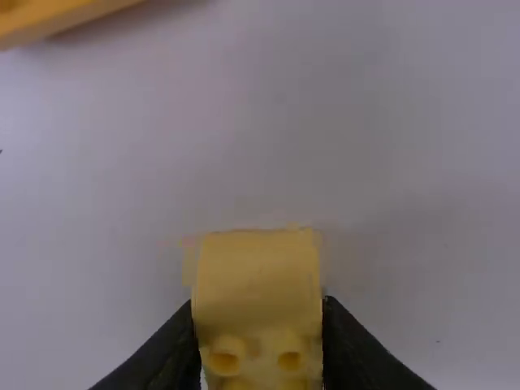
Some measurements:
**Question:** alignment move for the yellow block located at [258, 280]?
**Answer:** Left by 0.1 centimeters, up by 2.3 centimeters.

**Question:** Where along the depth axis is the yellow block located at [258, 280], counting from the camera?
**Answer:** About 7.5 centimeters.

